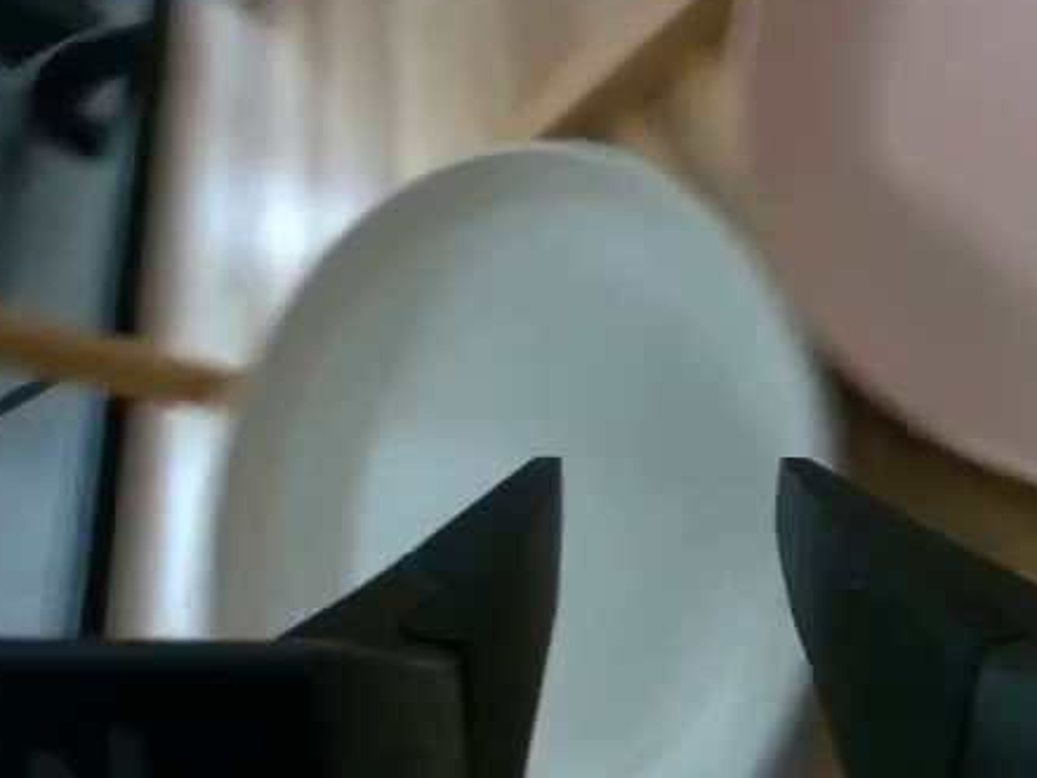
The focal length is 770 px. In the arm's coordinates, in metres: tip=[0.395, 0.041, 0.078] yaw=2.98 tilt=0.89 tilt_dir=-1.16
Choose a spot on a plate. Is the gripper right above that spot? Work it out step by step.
Plate: pixel (536, 317)
Where the gripper would land: (852, 547)
Offset right in the image: about -0.087 m
Offset up in the image: about 0.076 m
Image right, in the arm's axes = (cos(yaw), sin(yaw)) = (cos(2.98), sin(2.98)) = (-0.987, 0.161)
Image up, in the arm's axes = (-sin(yaw), cos(yaw)) = (-0.161, -0.987)
Move = offset right * image right + offset up * image up = -0.087 * (-0.987, 0.161) + 0.076 * (-0.161, -0.987) = (0.074, -0.089) m
New position = tip + move = (0.395, 0.041) + (0.074, -0.089) = (0.469, -0.048) m
Distance to move = sqrt(0.074^2 + (-0.089)^2) = 0.116 m
Lined up (within 0.02 m)? 0.116 >= 0.02, so no
